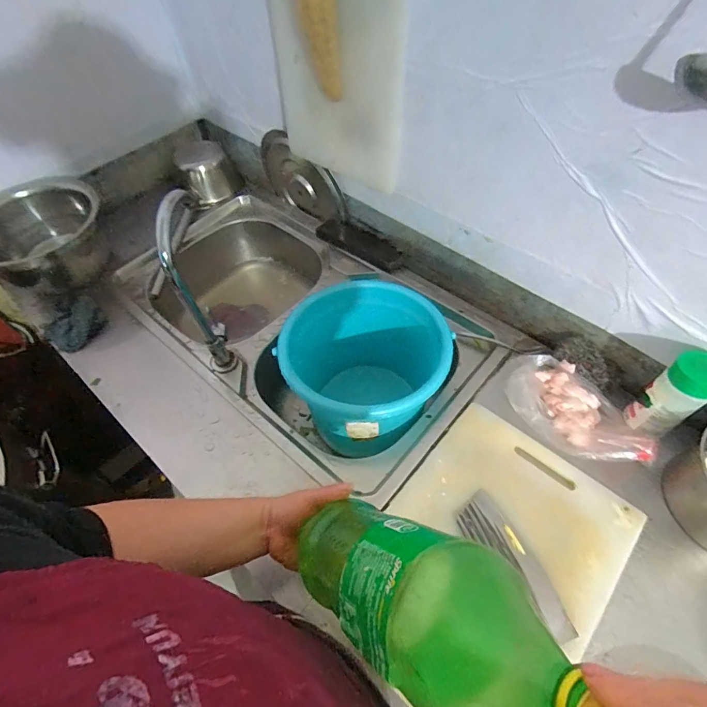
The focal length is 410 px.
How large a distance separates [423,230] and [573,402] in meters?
0.41

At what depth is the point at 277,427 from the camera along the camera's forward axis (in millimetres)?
697

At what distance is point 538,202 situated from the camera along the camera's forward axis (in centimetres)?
59.1

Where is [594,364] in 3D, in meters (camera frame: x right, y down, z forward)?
(0.401, 0.018, 0.689)

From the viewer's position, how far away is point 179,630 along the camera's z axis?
0.18 m

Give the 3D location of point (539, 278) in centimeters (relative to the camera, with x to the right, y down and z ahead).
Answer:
(30.4, -12.2, 67.6)

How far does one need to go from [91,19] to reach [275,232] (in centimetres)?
51.9

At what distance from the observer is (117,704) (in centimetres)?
14.8

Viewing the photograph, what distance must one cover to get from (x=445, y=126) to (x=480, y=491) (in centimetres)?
54.3

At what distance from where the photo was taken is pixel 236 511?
463 millimetres

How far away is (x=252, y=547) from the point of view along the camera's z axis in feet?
1.50

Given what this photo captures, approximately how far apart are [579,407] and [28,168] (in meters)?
1.25

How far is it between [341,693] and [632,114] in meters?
0.60

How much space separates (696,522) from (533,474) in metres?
0.21

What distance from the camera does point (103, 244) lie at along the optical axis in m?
0.94

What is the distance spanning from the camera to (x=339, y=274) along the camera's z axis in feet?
2.95

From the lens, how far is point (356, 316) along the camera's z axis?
0.82 meters

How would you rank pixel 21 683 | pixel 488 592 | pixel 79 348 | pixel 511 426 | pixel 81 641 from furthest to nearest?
pixel 79 348 → pixel 511 426 → pixel 488 592 → pixel 81 641 → pixel 21 683

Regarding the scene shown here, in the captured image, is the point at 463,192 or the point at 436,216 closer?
the point at 463,192

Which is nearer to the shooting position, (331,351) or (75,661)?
(75,661)

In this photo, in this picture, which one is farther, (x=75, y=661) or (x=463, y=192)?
(x=463, y=192)

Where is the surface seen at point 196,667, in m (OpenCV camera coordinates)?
(-0.067, 0.134, 0.176)

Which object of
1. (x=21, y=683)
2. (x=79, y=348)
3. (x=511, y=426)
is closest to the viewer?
(x=21, y=683)
